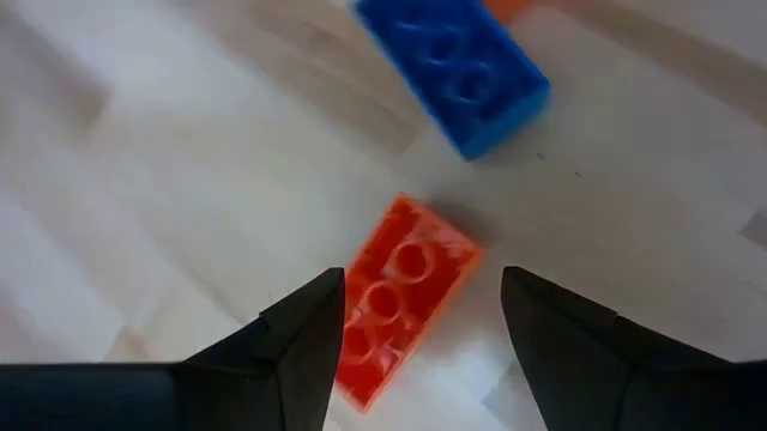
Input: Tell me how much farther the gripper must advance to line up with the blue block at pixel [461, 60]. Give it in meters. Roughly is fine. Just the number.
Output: 0.03
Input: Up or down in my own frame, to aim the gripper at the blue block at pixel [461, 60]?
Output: up
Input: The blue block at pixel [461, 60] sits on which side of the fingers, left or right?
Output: right
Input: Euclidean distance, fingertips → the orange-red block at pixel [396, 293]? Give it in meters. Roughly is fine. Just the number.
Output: 0.01
